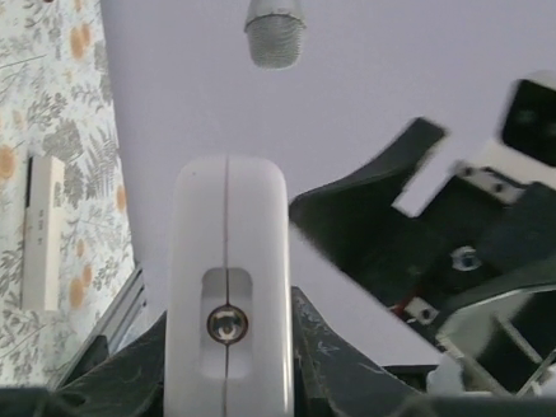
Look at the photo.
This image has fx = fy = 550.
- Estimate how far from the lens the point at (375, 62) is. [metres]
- That's 0.81 m.
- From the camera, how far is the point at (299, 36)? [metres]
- Roughly 0.44 m from the viewpoint.
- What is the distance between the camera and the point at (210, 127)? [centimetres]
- Roughly 84 cm.
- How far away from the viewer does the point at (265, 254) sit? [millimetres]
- 73 mm from the camera.
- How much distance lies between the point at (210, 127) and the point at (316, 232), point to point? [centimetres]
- Somewhere around 59 cm.
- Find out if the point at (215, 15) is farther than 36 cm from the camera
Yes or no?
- Yes
